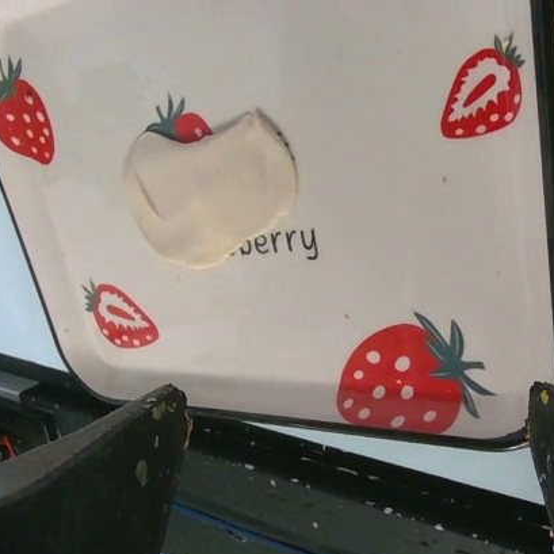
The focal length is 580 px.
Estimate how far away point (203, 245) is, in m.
0.327
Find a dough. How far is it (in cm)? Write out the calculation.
Pixel: (211, 188)
Endpoints: (202, 139), (224, 258)
Apparent span = √((224 − 202)² + (258 − 139)²) = 121 px
Real span ≈ 6.3 cm
Distance from the camera = focal length × real span ÷ apparent span = 580 × 6.3 ÷ 121 = 30.2 cm
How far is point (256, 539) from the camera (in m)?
0.412
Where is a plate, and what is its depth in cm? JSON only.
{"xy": [375, 324], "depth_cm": 29.6}
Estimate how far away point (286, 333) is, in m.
0.328
